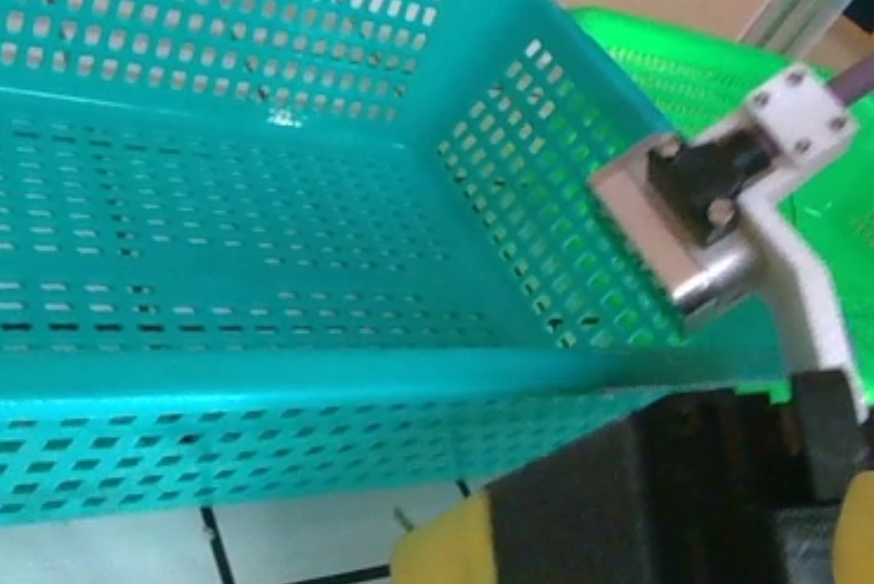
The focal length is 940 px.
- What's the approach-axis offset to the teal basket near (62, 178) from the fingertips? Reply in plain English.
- Measured along the approach axis, the fingertips are short of the teal basket near (62, 178) by 253 millimeters.
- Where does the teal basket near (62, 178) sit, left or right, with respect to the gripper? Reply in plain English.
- To grasp the teal basket near (62, 178), the jaws have to slide left.
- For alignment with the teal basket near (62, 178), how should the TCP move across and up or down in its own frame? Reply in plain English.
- The in-plane displacement from the gripper axis to the teal basket near (62, 178) amounts to 117 millimeters to the left and 88 millimeters down.
